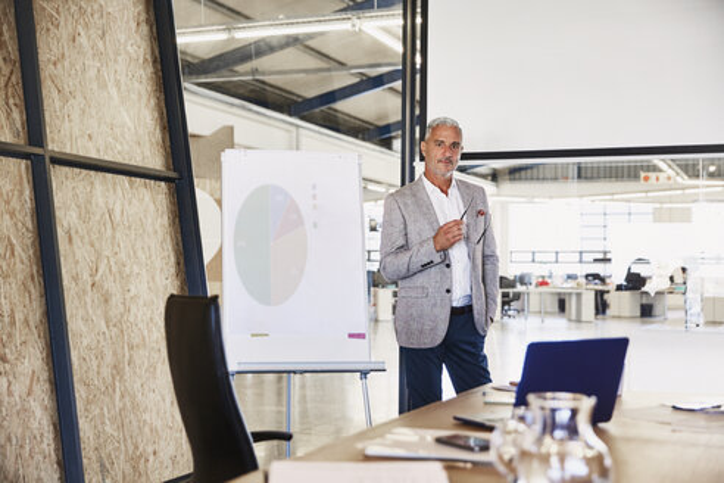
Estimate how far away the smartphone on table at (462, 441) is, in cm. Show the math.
Edge pixels: (435, 437), (490, 447)
Actual span ≈ 10.2 cm
Span in pixels = √((490 - 435)² + (447 - 437)²) = 56 px
Focal length ≈ 790 px
Depth = focal length · actual span / span in pixels = 790 · 10.2 / 56 = 143.9 cm
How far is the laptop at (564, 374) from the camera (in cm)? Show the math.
Edge pixels: (516, 385), (621, 385)
Actual span ≈ 23.0 cm
Span in pixels = 621 - 516 = 105 px
Depth = focal length · actual span / span in pixels = 790 · 23.0 / 105 = 173.0 cm
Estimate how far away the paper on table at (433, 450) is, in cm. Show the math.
Edge pixels: (363, 446), (490, 452)
Actual span ≈ 23.1 cm
Span in pixels = √((490 - 363)² + (452 - 446)²) = 127 px
Depth = focal length · actual span / span in pixels = 790 · 23.1 / 127 = 143.7 cm
